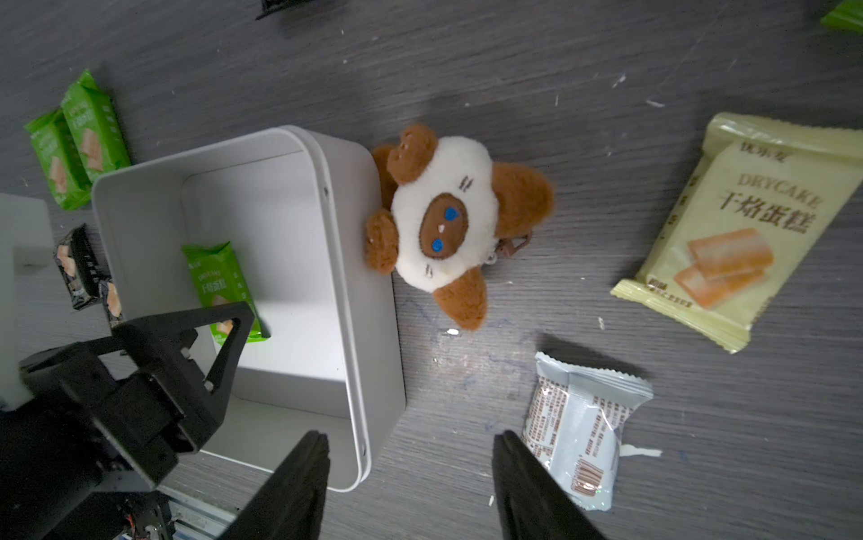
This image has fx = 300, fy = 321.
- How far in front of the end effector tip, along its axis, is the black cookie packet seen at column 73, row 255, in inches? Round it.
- 8 inches
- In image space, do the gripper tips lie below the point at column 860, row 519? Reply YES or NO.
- NO
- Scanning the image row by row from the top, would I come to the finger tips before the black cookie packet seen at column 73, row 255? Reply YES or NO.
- NO
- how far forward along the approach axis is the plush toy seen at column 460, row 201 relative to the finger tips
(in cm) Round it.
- 7 centimetres
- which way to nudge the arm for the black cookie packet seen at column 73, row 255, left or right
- left
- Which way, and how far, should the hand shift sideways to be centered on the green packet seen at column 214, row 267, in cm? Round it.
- 16 centimetres to the left
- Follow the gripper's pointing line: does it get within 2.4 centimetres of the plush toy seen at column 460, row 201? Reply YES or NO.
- NO
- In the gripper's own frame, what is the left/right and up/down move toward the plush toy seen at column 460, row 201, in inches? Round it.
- 1 inch to the right and 2 inches up
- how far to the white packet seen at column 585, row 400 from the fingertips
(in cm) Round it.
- 11 centimetres
